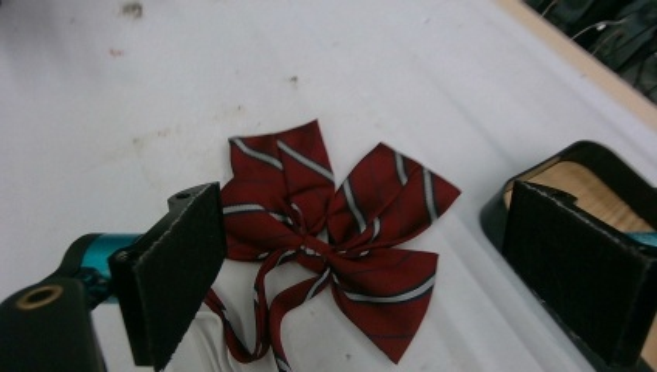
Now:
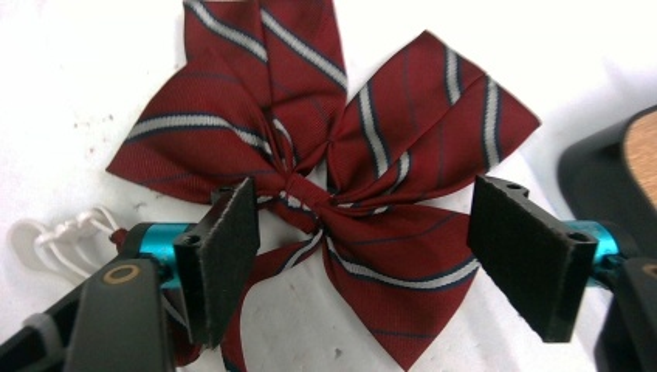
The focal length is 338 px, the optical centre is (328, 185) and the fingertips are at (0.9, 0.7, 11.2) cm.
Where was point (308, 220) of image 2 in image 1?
[319, 263]
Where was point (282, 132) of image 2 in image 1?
[297, 211]
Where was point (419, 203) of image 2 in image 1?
[390, 248]
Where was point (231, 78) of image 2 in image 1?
[262, 182]
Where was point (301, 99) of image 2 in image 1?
[306, 191]
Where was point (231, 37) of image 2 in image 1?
[259, 158]
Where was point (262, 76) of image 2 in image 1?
[281, 179]
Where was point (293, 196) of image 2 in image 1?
[309, 247]
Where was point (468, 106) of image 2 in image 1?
[413, 185]
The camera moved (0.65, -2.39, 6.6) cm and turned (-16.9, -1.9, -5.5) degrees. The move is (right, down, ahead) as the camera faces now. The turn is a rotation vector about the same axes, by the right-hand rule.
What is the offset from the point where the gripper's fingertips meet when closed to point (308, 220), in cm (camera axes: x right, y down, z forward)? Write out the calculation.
Match in image 1: (319, 263)
Lens distortion: small
Without the rotation = (319, 263) rotated by (16.9, 1.9, 5.5) degrees = (328, 161)
Parallax in y = 161 − 220 = -59 px
Pixels from centre = 161 − 185 = -24 px
Depth = (focal length × move down − pixels from centre × move ahead) / parallax = (338 × (-2.39) − (-24) × 6.6) / (-59) = (-807.82 − (-158.4)) / (-59) = -649.42 / (-59) = 11.0 cm
Right of the camera = (x − centre x) × depth / focal length = (308 − 328) × 11.0 / 338 = -0.7 cm
Down from the camera = (y − centre y) × depth / focal length = (220 − 185) × 11.0 / 338 = 1.1 cm
Offset = (right, down, depth) − fingertips = (-0.7, 1.1, 11.0) − (0.9, 0.7, 11.2) = (-1.6, 0.4, -0.2) cm
Between the fingers? yes
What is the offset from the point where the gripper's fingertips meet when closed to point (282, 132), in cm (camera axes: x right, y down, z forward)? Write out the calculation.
Match in image 1: (297, 211)
Lens distortion: small
Without the rotation = (297, 211) rotated by (16.9, 1.9, 5.5) degrees = (310, 108)
Parallax in x = 310 − 282 = 28 px
Pixels from centre = 310 − 328 = -18 px
Depth = (focal length × move right − pixels from centre × move ahead) / parallax = (338 × 0.65 − (-18) × 6.6) / 28 = (219.7 − (-118.8)) / 28 = 338.5 / 28 = 12.1 cm
Right of the camera = (x − centre x) × depth / focal length = (282 − 328) × 12.1 / 338 = -1.6 cm
Down from the camera = (y − centre y) × depth / focal length = (132 − 185) × 12.1 / 338 = -1.9 cm
Offset = (right, down, depth) − fingertips = (-1.6, -1.9, 12.1) − (0.9, 0.7, 11.2) = (-2.5, -2.6, 0.9) cm
Between the fingers? no
